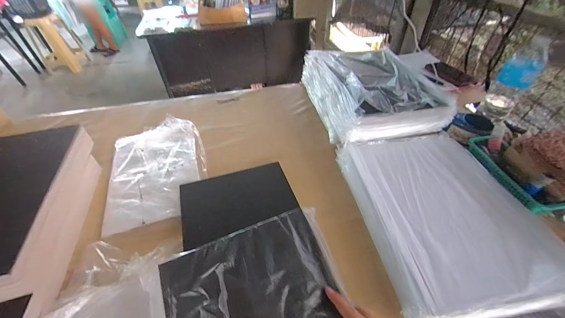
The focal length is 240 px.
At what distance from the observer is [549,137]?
1.828 ft

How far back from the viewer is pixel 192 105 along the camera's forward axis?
92.8 centimetres

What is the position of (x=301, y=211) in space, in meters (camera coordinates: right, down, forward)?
(0.035, 0.098, 0.451)

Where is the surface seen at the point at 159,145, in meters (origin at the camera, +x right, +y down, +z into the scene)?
(-0.381, -0.042, 0.747)

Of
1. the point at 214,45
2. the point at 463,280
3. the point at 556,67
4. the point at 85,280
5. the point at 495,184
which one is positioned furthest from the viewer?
the point at 214,45

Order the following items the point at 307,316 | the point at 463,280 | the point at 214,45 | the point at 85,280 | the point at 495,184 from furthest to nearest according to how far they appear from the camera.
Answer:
the point at 214,45 > the point at 495,184 > the point at 85,280 > the point at 463,280 > the point at 307,316

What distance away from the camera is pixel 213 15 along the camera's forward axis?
2252 millimetres

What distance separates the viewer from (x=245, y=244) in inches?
16.39

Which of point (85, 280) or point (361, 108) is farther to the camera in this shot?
point (361, 108)

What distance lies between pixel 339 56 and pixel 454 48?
479 millimetres

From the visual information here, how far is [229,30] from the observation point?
242.9 centimetres

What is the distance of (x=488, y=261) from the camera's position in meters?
0.44

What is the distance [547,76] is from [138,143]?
119.5 centimetres

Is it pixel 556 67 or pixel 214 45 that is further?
pixel 214 45

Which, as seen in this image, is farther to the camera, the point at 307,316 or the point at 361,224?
the point at 361,224

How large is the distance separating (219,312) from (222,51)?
8.958 feet

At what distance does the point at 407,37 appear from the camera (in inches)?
42.27

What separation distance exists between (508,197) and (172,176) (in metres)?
0.80

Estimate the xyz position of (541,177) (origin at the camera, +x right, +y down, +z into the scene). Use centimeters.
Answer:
(58.2, 4.3, 54.1)

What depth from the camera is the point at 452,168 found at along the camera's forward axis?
0.61 m

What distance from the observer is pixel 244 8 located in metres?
2.28

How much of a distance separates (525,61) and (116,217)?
1.17 m

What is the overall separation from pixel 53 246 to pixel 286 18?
8.376 feet
